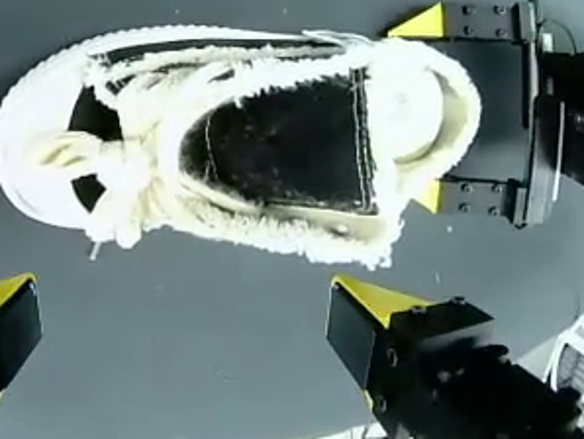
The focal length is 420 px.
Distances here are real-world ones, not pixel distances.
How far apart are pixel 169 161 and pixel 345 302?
0.079 meters

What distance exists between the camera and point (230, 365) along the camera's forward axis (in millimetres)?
282

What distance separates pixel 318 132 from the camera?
140 mm

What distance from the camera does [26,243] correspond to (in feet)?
0.689

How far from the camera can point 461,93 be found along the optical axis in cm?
22.0

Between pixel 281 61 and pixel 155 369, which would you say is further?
pixel 155 369

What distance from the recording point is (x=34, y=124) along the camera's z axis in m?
0.148

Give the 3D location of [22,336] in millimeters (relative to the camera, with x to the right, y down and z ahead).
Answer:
(-65, 33, 87)

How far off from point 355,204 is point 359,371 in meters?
0.062

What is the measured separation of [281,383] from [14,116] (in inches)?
10.15

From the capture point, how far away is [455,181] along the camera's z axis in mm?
239

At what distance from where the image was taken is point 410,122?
223 millimetres

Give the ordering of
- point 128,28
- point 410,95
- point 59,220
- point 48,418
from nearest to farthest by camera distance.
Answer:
point 59,220 < point 128,28 < point 410,95 < point 48,418

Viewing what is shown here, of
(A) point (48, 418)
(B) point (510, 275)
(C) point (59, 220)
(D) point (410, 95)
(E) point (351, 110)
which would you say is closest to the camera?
(E) point (351, 110)

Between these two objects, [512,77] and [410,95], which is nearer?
[410,95]

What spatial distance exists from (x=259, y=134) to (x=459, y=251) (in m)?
0.234

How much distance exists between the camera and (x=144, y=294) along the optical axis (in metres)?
0.243

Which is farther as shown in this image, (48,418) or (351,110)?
(48,418)

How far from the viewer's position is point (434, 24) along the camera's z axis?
21.5 cm

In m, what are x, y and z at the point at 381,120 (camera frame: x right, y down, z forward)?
(0.031, -0.032, 0.136)

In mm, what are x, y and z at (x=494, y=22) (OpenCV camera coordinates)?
(128, -105, 205)

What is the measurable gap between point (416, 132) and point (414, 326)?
6.45 inches

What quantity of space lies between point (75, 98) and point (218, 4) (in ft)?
0.326
